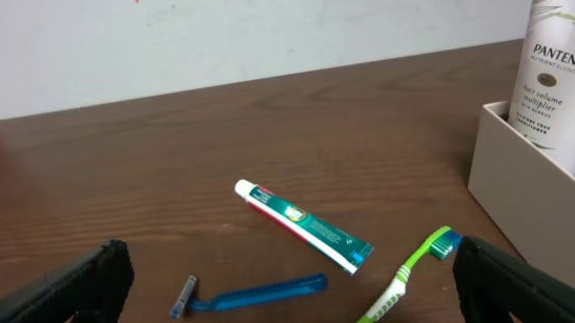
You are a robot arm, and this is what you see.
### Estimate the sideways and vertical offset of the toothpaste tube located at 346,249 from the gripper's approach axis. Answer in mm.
You'd move 51 millimeters right and 132 millimeters down.

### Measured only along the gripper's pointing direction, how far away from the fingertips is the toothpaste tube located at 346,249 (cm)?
The toothpaste tube located at 346,249: 13.6 centimeters.

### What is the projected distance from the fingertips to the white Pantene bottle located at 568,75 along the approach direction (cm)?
Around 13.3 centimeters to go.

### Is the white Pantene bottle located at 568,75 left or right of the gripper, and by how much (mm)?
That's 176 millimeters right.

